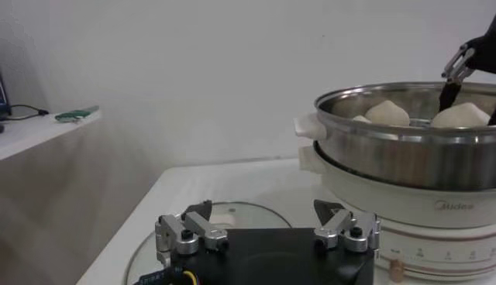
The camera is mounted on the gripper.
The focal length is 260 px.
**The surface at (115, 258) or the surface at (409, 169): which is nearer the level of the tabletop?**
The surface at (115, 258).

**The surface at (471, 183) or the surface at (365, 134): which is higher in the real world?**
The surface at (365, 134).

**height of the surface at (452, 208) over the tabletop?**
~12.3cm.

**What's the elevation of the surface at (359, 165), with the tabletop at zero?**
~16.2cm.

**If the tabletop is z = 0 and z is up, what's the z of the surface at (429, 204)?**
~12.7cm.

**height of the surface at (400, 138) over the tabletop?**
~20.5cm.

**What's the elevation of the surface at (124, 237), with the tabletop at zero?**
~0.0cm.

